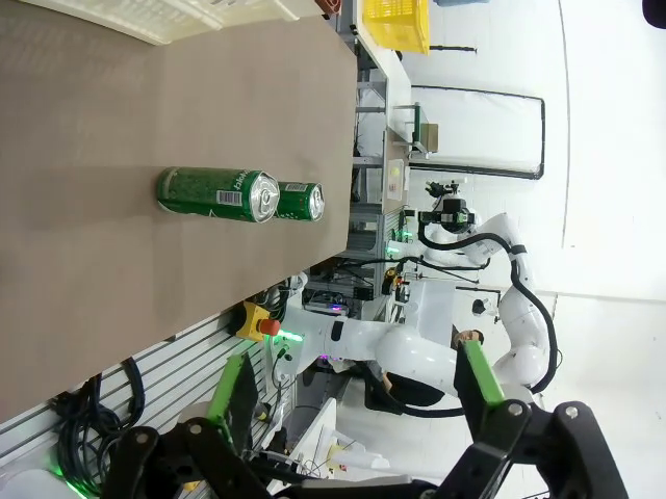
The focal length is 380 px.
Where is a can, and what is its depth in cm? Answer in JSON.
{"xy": [236, 194], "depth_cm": 34.7}
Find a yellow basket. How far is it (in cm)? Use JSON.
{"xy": [396, 23], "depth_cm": 106.4}
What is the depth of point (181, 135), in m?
0.41
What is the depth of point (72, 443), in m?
0.37
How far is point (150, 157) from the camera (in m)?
0.37
